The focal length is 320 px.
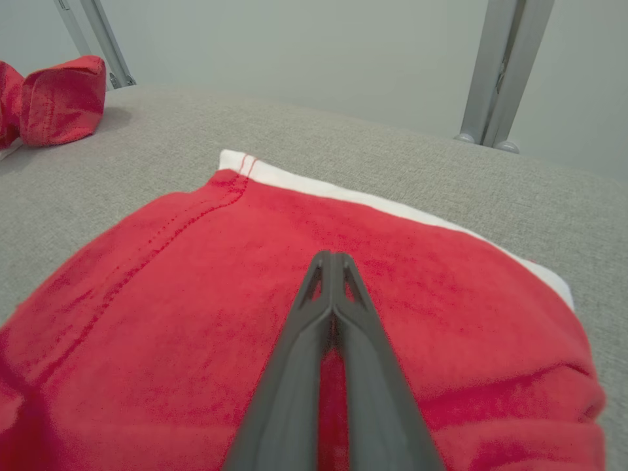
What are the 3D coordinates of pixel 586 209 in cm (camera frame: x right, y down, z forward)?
(17.1, -1.6, 19.6)

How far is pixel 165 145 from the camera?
0.29 meters

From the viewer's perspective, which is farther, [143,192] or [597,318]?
[143,192]

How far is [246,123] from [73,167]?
0.16m

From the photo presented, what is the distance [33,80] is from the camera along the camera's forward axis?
286 mm

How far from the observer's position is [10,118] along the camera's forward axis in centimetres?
29.8

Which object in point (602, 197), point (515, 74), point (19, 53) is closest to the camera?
point (602, 197)

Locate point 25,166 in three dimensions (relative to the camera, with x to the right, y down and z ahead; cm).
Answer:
(-26.8, -6.4, 29.7)

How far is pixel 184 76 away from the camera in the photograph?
0.85 meters

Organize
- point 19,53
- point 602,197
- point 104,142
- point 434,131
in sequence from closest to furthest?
point 602,197
point 104,142
point 434,131
point 19,53

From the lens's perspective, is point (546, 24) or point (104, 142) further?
point (546, 24)

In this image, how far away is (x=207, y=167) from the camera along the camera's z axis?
25.6 cm

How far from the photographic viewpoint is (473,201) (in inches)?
8.01

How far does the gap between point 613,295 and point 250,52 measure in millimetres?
740

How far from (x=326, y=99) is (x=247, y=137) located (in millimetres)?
414

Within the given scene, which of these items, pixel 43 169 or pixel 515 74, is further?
pixel 515 74

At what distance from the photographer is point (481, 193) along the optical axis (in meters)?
0.21

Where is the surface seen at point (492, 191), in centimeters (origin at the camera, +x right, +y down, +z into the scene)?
(12.0, -3.0, 21.3)

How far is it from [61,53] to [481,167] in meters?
1.02

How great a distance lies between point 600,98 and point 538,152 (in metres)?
0.10

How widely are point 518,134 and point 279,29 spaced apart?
18.57 inches

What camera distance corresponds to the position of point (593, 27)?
0.37m

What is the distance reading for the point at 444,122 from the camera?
1.801ft
